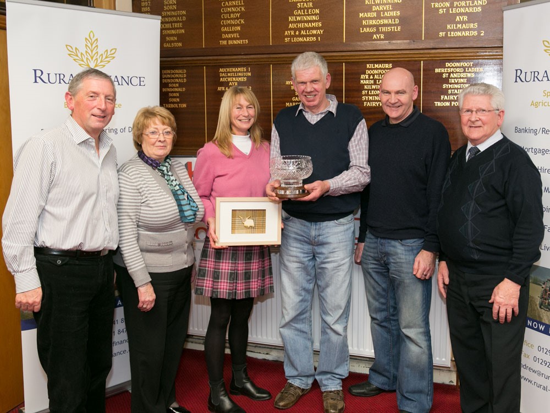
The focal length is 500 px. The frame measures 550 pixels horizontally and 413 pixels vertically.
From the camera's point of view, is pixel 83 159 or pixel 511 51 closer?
pixel 83 159

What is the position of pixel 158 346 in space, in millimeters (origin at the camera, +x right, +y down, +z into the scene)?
(-592, 706, 2547)

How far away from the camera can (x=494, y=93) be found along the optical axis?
229 cm

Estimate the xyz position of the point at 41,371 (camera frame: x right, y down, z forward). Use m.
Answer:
(-1.29, 0.91, 2.77)

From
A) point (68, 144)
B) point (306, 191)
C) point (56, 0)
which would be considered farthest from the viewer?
point (56, 0)

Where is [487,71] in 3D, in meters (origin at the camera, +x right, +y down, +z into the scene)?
(1.27, -0.81, 3.01)

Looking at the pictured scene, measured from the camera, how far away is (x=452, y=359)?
127 inches

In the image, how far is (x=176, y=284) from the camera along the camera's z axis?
2564mm

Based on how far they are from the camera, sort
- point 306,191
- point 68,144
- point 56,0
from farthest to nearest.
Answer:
point 56,0 → point 306,191 → point 68,144

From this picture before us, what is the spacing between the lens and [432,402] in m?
2.85

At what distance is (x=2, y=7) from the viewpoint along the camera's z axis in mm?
2750

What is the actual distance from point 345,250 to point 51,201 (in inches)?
60.0

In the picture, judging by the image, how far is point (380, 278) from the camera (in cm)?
288

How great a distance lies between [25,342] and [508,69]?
295 cm

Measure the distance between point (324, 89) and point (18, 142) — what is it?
1.65 m

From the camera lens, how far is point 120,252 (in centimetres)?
246

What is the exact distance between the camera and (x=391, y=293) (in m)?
2.89

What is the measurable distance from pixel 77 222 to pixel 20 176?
0.29m

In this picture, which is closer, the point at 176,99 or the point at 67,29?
the point at 67,29

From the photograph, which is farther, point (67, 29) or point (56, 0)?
point (56, 0)

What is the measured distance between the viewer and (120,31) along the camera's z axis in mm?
2984

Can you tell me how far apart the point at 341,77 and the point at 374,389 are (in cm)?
197

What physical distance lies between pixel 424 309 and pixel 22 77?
2.47 metres
